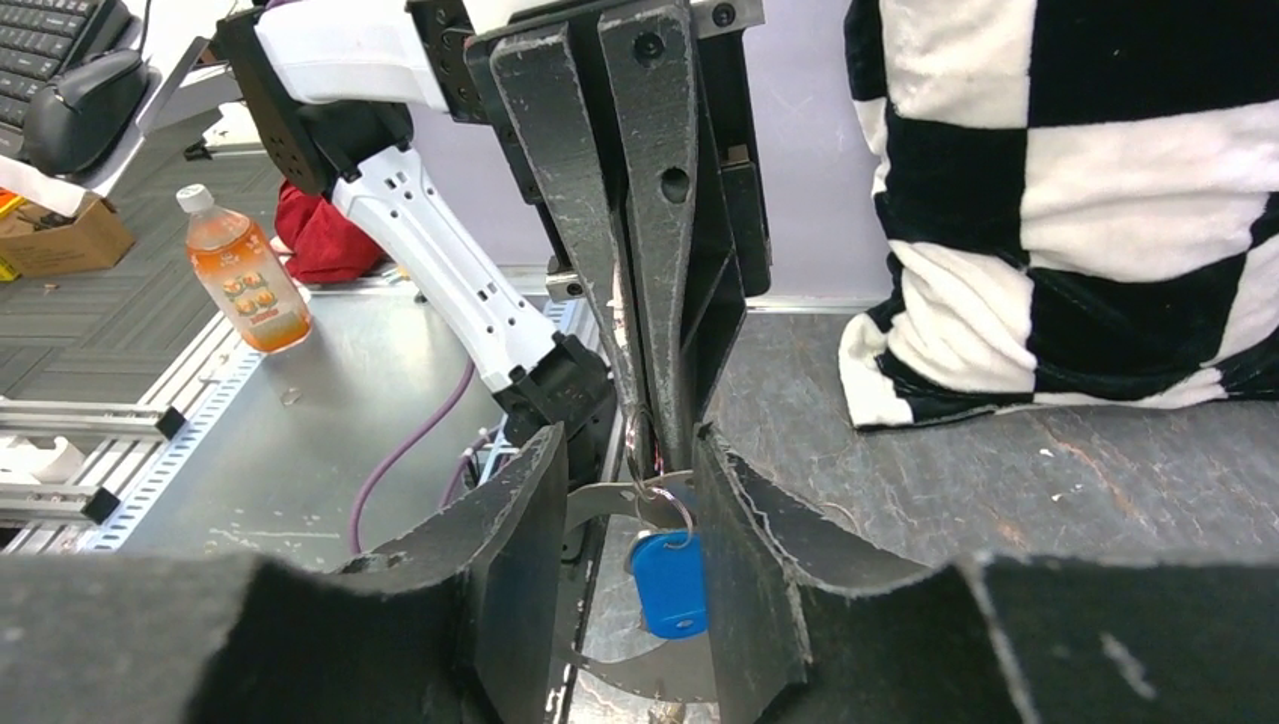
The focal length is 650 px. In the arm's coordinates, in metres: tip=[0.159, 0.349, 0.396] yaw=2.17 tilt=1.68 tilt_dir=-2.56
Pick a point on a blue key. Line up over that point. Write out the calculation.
Blue key: at (664, 558)
Where the gripper would land: (639, 502)
Error right in the picture ≈ 0.005 m
Error up in the picture ≈ -0.008 m
Picture right, in the arm's axes = (cos(yaw), sin(yaw)) = (cos(2.17), sin(2.17)) = (-0.564, 0.826)
Picture up, in the arm's axes = (-sin(yaw), cos(yaw)) = (-0.826, -0.564)
Move = error right * picture right + error up * picture up = 0.005 * (-0.564, 0.826) + (-0.008) * (-0.826, -0.564) = (0.004, 0.009) m
Goal = tip + move = (0.159, 0.349) + (0.004, 0.009) = (0.163, 0.358) m
Length of the move = sqrt(0.004^2 + 0.009^2) = 0.010 m
Lined up to begin with (within 0.02 m)? 0.010 < 0.02, so yes
